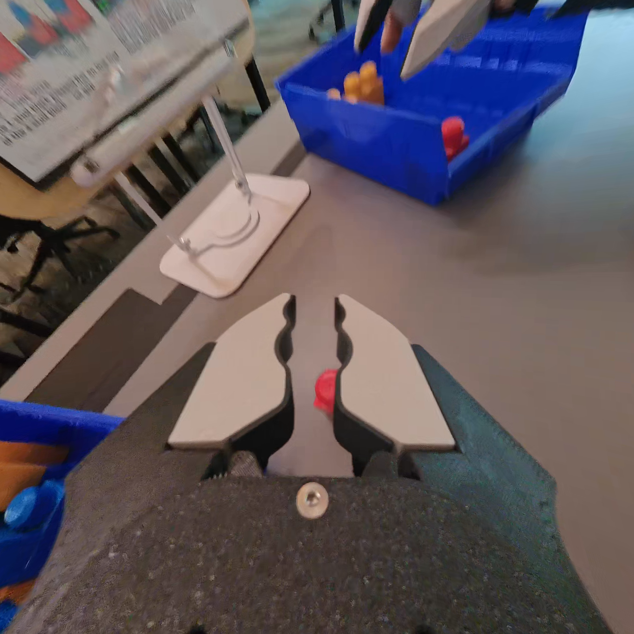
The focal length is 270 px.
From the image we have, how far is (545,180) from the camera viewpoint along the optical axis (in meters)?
0.29

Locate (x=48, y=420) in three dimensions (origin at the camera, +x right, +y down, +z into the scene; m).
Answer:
(-0.294, 0.113, 0.291)

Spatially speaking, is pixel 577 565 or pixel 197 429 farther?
pixel 577 565

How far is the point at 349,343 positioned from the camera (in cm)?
9.4

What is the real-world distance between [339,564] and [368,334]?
0.220 ft

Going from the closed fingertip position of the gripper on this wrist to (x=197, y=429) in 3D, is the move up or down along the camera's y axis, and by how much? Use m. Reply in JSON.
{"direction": "down", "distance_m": 0.037}

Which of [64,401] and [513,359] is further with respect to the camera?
[64,401]

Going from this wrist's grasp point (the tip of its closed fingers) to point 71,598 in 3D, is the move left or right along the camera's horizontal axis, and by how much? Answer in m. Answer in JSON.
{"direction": "left", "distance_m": 0.034}

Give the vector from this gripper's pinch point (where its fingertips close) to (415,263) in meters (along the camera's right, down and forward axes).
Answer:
(0.108, -0.049, 0.146)

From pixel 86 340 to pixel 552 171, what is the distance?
0.63 m

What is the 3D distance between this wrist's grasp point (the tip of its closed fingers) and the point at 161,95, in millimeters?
280

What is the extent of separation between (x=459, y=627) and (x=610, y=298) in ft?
0.96

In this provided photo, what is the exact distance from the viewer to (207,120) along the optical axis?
2.08m

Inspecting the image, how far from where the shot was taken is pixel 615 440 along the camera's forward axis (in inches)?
7.02

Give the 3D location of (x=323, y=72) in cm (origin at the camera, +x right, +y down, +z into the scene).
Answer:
(0.9, -37.5, 40.7)

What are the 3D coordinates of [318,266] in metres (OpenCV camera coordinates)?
(0.002, -0.061, 0.325)

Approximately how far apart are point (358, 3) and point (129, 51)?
13.481ft

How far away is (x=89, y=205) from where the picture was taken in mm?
2291

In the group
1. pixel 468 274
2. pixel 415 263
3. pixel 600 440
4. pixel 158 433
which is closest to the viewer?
pixel 158 433

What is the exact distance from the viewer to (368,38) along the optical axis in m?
0.18

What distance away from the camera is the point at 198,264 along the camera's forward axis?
382 millimetres

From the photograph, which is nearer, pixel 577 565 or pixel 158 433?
pixel 158 433

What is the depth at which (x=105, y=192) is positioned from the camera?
2.31 metres

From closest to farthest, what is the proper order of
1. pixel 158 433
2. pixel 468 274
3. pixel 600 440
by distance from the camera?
pixel 158 433 < pixel 600 440 < pixel 468 274

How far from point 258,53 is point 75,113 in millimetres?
4059

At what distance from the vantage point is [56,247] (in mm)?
1711

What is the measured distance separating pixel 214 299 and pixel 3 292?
8.788ft
